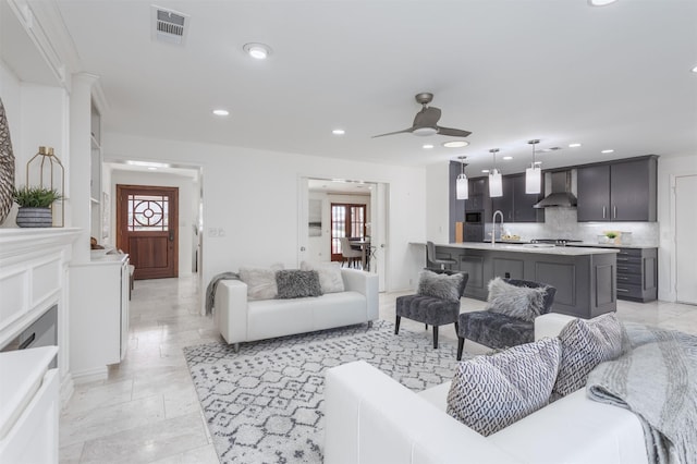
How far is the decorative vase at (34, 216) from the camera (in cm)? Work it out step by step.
Edges: (16, 217), (52, 217)
Physical size ≈ 19.3 cm
Size in the image = 52 - 16 = 36 px
Focal length ≈ 350 px
Distance = focal length * physical size / size in the image = 350 * 19.3 / 36 = 187.6 cm
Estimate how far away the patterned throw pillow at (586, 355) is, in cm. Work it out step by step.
Edges: (553, 388), (624, 329)
Physical size ≈ 37.0 cm
Size in the image = sqrt((624 - 553)^2 + (388 - 329)^2) = 92 px
Distance = focal length * physical size / size in the image = 350 * 37.0 / 92 = 140.8 cm
